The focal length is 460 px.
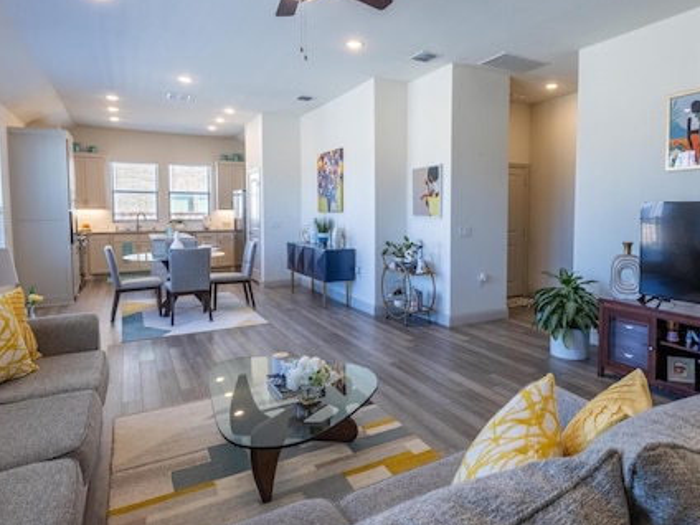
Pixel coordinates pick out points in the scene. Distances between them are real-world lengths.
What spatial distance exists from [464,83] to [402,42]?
102cm

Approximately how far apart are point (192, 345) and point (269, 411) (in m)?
2.55

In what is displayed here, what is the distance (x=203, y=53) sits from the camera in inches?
182

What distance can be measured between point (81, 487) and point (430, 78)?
4.73 metres

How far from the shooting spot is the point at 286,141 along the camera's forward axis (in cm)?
769

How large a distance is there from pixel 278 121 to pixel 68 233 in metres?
3.32

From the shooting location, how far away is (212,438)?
9.14 feet

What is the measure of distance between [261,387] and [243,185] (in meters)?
7.94

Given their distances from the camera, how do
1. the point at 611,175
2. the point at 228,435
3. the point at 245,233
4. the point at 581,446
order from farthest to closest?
the point at 245,233, the point at 611,175, the point at 228,435, the point at 581,446

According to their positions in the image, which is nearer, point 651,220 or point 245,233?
point 651,220

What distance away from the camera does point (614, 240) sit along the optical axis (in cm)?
374

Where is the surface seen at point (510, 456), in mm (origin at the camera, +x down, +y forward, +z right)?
(406, 955, 343)

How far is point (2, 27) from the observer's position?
13.1 feet

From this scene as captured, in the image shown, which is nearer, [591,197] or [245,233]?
[591,197]

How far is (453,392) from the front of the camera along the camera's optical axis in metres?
3.26

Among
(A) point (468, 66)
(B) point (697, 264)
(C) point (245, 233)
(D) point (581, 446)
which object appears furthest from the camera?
(C) point (245, 233)

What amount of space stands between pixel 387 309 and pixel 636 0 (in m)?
3.91

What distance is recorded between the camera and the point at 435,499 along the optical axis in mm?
657

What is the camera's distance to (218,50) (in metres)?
4.51

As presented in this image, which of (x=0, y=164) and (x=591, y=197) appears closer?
(x=591, y=197)

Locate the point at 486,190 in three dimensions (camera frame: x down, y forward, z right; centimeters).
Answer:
(-81, 498, 155)

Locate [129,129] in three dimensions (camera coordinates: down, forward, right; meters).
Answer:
(-2.60, 9.41, -4.17)

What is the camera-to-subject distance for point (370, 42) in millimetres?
4070
